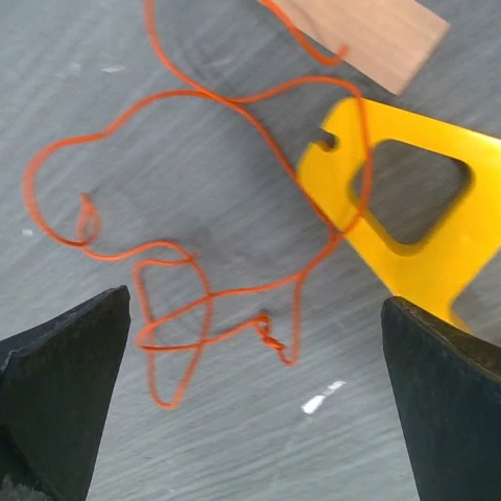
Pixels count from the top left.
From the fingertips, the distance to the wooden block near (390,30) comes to four inches.
